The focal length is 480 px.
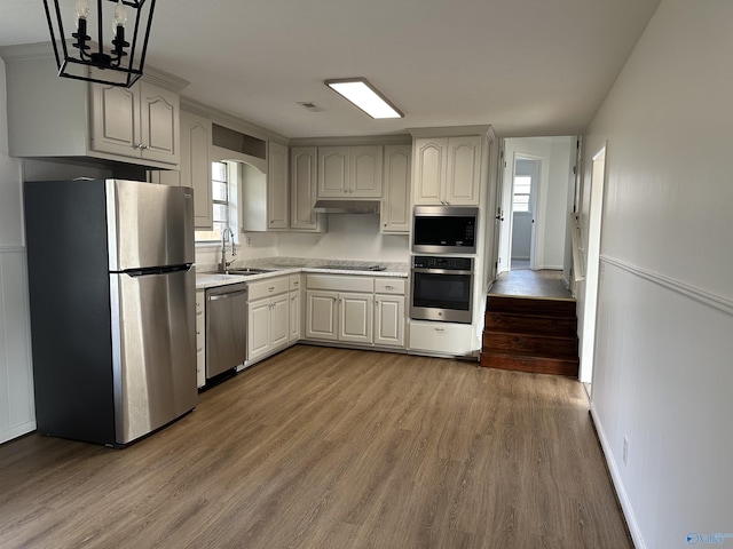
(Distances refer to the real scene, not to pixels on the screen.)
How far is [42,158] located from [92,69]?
28.6 inches

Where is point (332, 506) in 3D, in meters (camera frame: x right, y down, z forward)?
(-0.17, 1.16, 2.42)

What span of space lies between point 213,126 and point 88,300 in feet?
7.82

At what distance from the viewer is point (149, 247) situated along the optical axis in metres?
3.03

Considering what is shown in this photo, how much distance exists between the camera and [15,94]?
294cm

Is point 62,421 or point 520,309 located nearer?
point 62,421

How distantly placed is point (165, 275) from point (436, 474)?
6.90 feet

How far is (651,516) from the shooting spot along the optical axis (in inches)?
76.7

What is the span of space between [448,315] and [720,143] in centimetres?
377

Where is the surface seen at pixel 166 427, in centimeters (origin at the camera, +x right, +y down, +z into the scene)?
(-136, 104, 329)

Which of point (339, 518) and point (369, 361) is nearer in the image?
point (339, 518)

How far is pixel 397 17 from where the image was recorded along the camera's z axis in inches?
92.9

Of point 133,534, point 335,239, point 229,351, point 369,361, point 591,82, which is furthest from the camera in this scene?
point 335,239

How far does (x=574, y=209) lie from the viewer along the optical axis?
6164mm

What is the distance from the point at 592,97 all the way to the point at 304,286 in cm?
341

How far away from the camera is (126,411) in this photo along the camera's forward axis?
2.97 m

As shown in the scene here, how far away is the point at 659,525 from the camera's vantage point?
1837 mm

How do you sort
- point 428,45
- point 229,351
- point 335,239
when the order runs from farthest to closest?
point 335,239 → point 229,351 → point 428,45

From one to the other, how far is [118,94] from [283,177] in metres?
2.74

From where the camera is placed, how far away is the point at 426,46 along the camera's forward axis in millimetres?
2719

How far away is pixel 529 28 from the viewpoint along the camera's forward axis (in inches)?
96.7

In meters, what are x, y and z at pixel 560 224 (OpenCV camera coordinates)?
(3.71, -0.95, 9.22)
